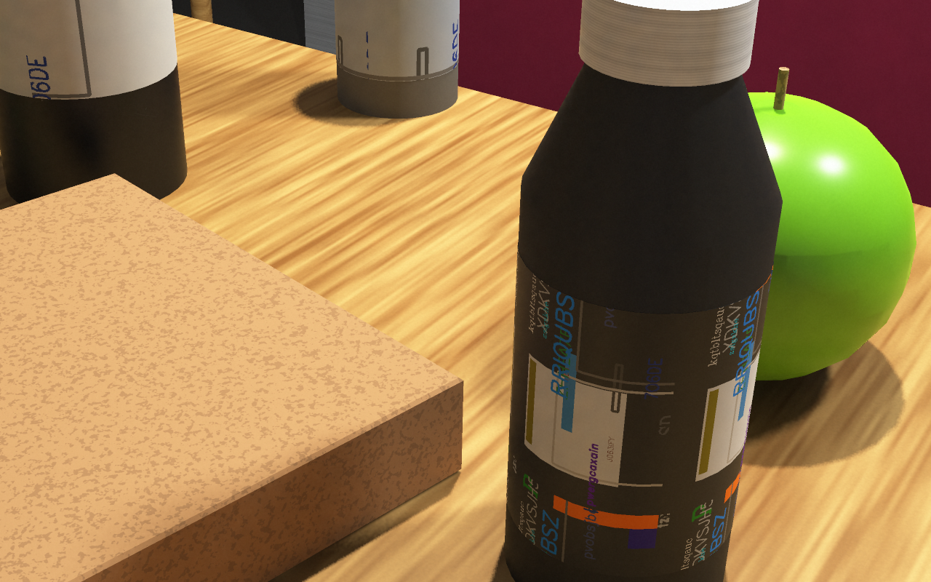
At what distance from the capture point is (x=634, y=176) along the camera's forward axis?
0.222 metres

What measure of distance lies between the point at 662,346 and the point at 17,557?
0.125m

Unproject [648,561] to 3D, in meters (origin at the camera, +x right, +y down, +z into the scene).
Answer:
(0.036, 0.053, 0.258)

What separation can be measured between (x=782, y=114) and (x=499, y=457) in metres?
0.109

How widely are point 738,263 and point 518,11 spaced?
70.8 centimetres

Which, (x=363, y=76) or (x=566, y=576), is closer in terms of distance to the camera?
(x=566, y=576)

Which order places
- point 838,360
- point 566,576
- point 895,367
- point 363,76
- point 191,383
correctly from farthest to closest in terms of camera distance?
point 363,76
point 895,367
point 838,360
point 191,383
point 566,576

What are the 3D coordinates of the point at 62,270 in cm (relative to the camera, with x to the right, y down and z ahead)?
(-10.4, -0.5, 33.7)

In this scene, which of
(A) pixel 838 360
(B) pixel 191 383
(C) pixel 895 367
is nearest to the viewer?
(B) pixel 191 383

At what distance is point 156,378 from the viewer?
0.969 feet

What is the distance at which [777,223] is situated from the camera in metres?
0.236

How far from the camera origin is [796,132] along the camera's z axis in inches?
12.42

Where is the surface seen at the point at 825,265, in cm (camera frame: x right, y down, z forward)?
(8.4, -0.6, 30.6)

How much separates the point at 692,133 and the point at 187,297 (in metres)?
0.154

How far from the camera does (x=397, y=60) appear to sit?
48.7 centimetres

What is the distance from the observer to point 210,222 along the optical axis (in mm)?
421

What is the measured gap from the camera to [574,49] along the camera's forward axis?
0.898 m

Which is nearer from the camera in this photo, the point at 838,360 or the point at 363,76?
the point at 838,360

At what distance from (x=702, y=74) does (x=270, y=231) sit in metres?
0.224

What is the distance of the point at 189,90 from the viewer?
0.519 m

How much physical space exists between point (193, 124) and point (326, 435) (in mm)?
242

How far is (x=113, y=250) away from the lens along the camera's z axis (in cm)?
34.7

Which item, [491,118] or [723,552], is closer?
[723,552]
